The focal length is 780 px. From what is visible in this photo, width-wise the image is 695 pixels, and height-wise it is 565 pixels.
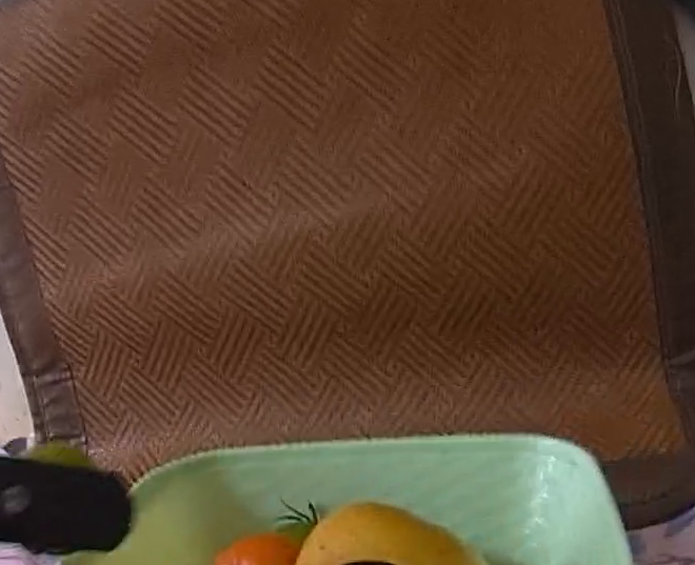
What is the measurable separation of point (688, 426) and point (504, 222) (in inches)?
5.14

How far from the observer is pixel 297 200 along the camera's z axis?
0.384m

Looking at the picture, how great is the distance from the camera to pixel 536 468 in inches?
10.94

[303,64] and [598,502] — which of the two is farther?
[303,64]

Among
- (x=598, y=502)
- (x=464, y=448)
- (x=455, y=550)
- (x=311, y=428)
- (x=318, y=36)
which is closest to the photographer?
(x=455, y=550)

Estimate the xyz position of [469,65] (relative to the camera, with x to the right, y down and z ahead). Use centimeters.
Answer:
(5.5, -10.3, 35.6)

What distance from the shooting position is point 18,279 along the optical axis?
0.429m

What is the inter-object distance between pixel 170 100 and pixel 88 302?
0.392 ft

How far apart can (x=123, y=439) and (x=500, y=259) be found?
0.231 metres

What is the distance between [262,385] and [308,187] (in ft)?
0.348

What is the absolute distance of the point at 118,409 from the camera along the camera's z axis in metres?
0.429

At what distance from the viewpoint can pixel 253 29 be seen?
369 mm

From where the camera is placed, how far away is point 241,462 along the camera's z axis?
307 millimetres

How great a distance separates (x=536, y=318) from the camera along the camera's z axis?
0.377 meters

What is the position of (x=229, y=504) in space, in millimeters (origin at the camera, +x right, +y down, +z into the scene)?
(-48, 88, 304)

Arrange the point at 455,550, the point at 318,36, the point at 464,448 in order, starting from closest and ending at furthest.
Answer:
the point at 455,550
the point at 464,448
the point at 318,36

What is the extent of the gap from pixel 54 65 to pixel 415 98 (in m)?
0.190

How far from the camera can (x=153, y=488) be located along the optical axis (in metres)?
0.288

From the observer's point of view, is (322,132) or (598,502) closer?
(598,502)

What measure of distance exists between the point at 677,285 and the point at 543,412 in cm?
9.2

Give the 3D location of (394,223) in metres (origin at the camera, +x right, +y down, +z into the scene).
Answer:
(0.022, -0.028, 0.375)

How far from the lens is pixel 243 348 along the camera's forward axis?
40.5cm

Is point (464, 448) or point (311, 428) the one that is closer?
point (464, 448)
